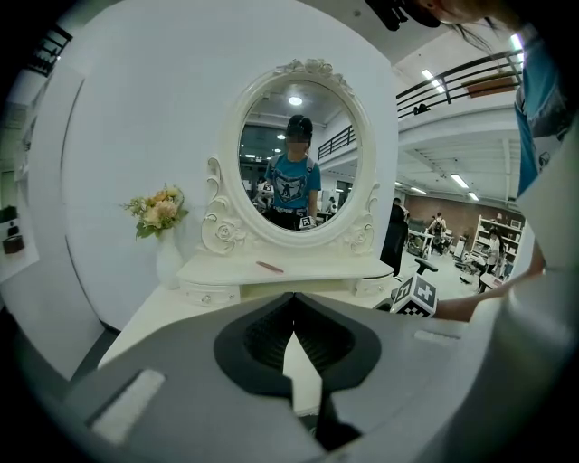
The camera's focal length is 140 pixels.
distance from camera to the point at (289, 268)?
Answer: 42.4 centimeters
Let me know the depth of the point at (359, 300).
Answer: 41.2 centimeters
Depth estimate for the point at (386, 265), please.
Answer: 48.7 centimeters
